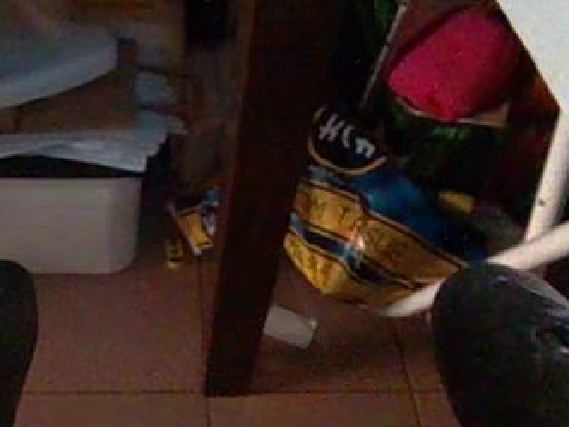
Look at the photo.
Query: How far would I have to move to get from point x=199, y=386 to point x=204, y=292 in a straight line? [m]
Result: 0.155 meters
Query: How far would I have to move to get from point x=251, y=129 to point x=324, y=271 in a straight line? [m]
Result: 0.334 meters
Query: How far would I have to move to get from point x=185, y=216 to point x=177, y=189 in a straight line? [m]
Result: 0.044 meters
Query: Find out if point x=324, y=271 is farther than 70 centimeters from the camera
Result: Yes
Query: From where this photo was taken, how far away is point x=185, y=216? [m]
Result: 1.069 meters
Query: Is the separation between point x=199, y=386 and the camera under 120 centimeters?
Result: Yes
